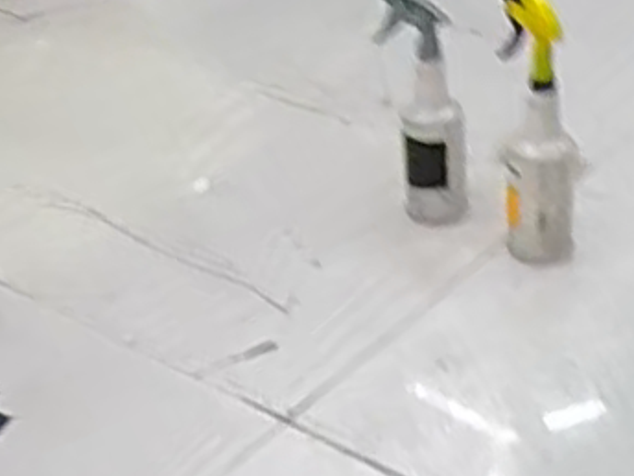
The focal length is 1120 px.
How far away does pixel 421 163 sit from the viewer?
1.56 meters

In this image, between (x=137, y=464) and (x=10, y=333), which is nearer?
(x=137, y=464)

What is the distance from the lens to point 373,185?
1676mm

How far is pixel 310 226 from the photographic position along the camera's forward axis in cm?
156.7

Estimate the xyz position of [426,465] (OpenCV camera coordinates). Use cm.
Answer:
(11.3, 23.3, 114.8)

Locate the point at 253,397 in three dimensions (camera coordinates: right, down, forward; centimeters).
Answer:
(-6.8, 17.6, 126.3)

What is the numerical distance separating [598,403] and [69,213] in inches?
32.57

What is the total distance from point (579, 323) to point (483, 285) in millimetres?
137

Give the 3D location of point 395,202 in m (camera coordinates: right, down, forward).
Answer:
(0.112, -0.051, 1.587)

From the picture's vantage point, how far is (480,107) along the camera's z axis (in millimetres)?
1838

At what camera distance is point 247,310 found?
1383mm

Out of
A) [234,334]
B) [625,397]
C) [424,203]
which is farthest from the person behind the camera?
[424,203]

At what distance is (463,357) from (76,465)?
1.439ft

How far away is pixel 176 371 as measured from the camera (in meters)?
1.32

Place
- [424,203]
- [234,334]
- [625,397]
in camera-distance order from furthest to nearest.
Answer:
[424,203]
[234,334]
[625,397]

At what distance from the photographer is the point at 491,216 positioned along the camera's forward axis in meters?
1.55

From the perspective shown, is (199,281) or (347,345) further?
(199,281)

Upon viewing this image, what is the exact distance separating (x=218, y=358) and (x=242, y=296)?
0.11 meters

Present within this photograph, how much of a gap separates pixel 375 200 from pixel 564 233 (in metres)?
0.33

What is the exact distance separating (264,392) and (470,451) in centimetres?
24.4

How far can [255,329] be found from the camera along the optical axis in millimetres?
1352

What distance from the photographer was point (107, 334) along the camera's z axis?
4.473ft

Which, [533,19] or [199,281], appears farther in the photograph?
[199,281]
